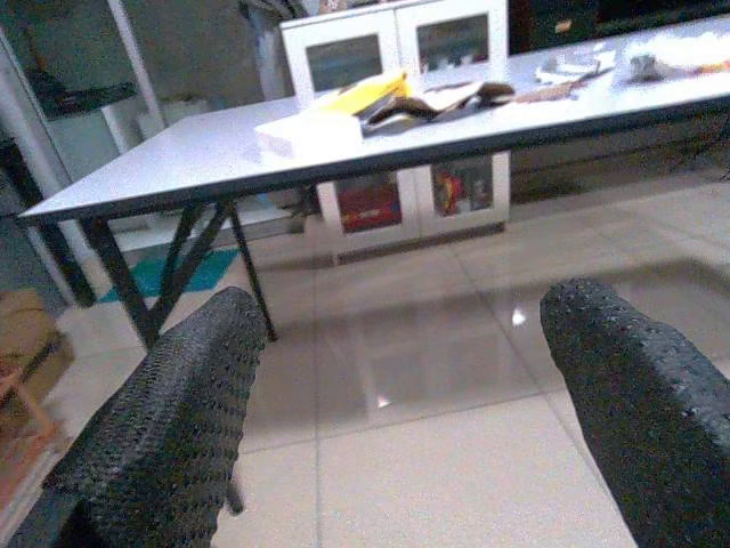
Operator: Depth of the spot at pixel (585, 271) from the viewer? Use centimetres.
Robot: 151
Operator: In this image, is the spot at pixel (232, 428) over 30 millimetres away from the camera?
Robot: yep
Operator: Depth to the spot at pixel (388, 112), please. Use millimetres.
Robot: 650
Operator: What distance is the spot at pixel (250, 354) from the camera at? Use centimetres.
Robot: 9
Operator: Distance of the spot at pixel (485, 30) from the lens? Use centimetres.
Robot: 152
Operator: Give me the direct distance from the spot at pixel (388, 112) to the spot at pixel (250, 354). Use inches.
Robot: 24
